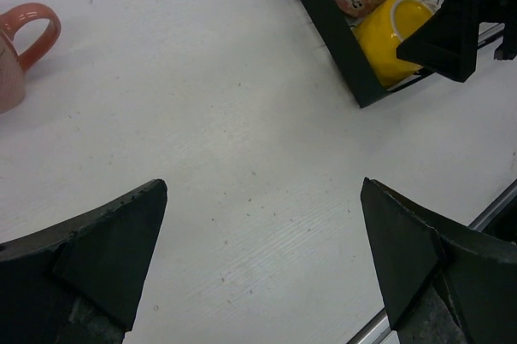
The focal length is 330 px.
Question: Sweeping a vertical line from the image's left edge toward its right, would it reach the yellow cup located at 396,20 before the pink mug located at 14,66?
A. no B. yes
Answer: A. no

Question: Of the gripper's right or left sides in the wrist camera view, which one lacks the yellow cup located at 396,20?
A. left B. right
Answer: A. left

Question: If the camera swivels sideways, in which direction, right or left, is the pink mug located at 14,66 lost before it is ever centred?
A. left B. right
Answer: B. right

